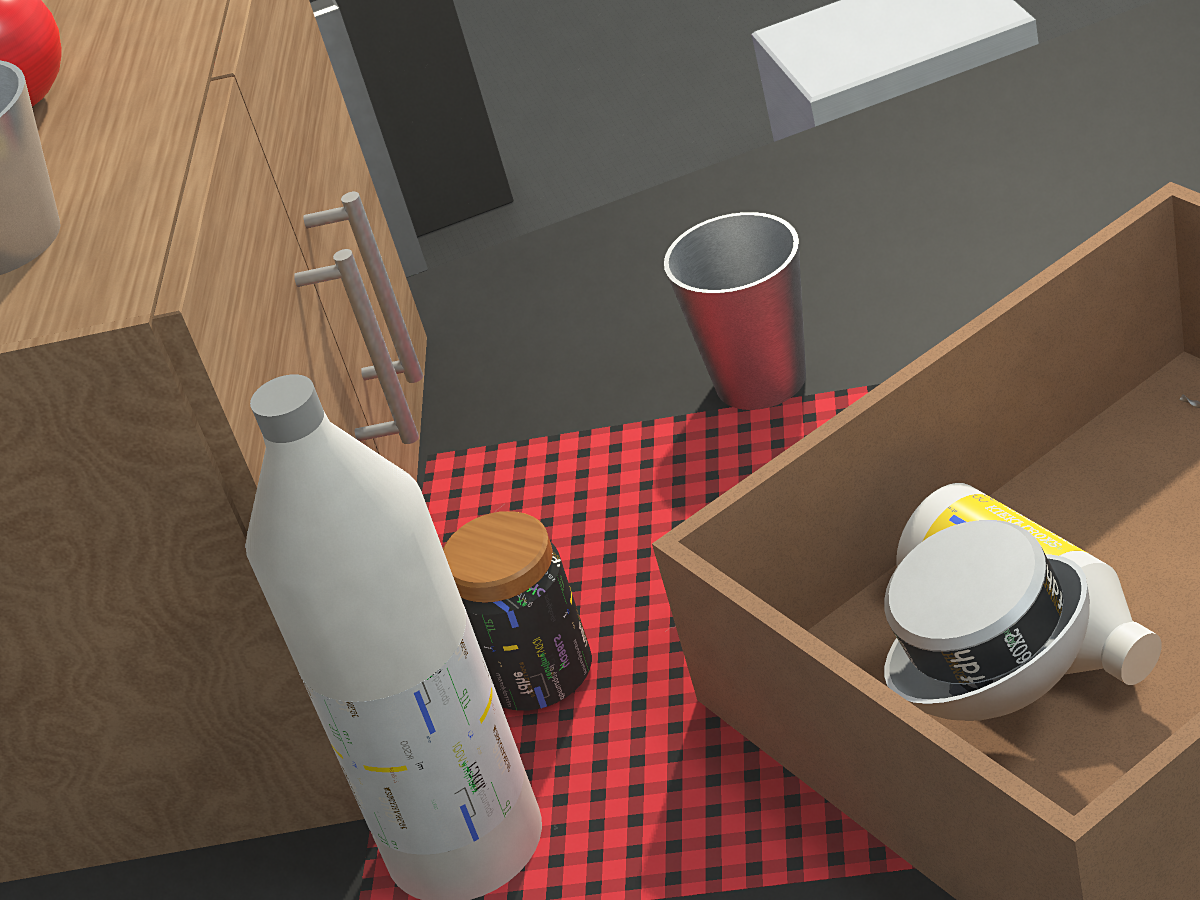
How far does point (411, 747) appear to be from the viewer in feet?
3.505

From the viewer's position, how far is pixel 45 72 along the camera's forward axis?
1161 millimetres

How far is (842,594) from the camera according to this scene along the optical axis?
4.063 feet

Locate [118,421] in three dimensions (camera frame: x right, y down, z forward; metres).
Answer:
(-0.228, -0.013, 1.025)

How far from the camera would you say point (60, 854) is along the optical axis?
1216 millimetres

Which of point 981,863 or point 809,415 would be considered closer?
point 981,863

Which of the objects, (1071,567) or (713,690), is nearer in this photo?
(1071,567)

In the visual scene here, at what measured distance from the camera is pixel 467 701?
42.36 inches

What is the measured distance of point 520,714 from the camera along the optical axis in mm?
1238

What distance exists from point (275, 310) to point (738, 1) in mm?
2567

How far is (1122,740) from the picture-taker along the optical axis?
1118mm

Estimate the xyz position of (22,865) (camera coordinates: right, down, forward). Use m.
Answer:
(-0.325, 0.234, 1.222)

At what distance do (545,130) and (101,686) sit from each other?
2.376m

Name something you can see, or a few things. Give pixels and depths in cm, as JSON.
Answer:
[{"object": "can", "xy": [974, 601], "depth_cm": 106.7}, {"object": "jar", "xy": [520, 609], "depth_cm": 118.4}]

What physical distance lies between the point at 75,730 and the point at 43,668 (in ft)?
0.155

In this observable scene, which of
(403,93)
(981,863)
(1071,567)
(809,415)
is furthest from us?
(403,93)

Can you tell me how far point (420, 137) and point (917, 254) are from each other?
177.0 centimetres

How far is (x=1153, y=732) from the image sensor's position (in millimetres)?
1118
